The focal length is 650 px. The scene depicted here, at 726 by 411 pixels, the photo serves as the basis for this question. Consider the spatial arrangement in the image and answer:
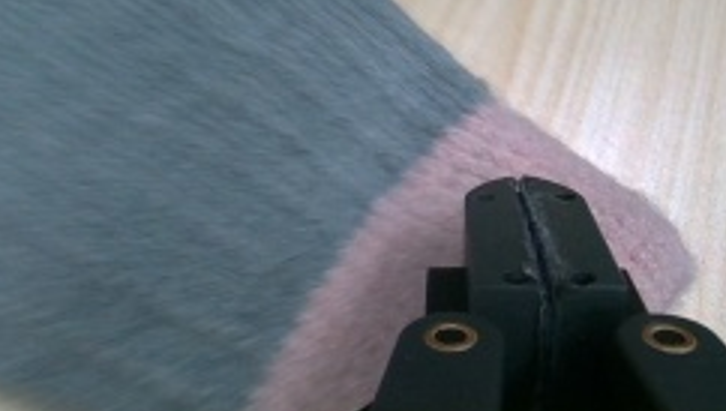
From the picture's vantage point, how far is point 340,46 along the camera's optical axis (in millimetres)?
143

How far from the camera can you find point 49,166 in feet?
0.420

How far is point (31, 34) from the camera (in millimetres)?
136

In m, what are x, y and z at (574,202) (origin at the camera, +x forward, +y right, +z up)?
(0.092, 0.031, 0.000)

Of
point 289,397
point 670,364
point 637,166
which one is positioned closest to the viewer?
point 670,364

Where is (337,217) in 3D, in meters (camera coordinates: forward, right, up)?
(0.130, -0.005, -0.002)

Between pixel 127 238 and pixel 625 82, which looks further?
pixel 625 82

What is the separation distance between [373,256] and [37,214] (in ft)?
0.197

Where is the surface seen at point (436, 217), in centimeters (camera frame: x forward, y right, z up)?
(13.2, 1.5, -0.2)

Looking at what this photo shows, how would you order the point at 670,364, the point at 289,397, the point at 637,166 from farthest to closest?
1. the point at 637,166
2. the point at 289,397
3. the point at 670,364

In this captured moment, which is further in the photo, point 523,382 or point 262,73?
point 262,73

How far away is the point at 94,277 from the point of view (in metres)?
0.122

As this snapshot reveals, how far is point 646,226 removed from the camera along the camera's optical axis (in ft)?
0.448

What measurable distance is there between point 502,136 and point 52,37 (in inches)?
3.63

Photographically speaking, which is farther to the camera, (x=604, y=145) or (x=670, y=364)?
(x=604, y=145)

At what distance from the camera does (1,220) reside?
4.89 inches

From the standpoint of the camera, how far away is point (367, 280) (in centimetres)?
12.7

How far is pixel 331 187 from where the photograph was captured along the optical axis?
132 mm

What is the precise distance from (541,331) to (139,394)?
0.073 meters

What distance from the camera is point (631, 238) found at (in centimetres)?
13.5

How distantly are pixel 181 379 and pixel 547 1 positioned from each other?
0.115 m

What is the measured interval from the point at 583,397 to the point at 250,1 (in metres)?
0.108

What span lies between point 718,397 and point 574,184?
85 millimetres
